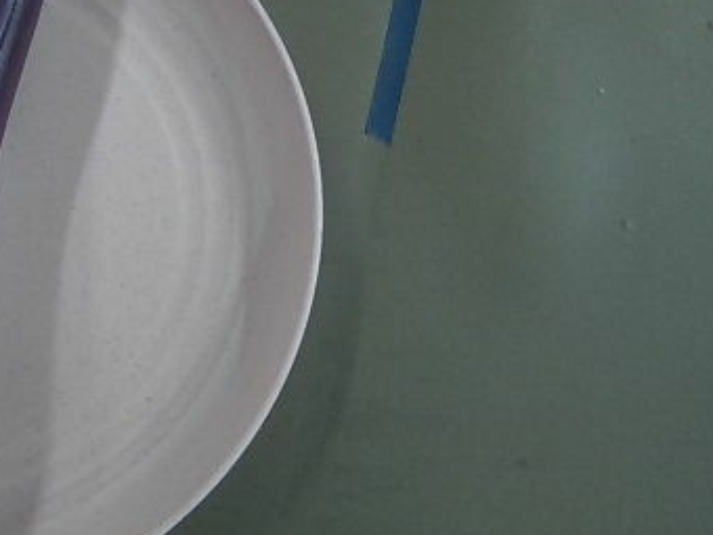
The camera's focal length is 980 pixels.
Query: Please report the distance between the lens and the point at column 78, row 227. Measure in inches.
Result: The point at column 78, row 227 sits about 11.5 inches away.
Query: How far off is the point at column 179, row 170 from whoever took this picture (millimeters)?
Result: It's 302 millimeters away.
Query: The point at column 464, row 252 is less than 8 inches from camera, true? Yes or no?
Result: no
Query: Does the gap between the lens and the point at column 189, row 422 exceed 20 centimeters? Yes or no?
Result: yes
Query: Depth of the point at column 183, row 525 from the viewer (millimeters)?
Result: Around 306 millimeters.
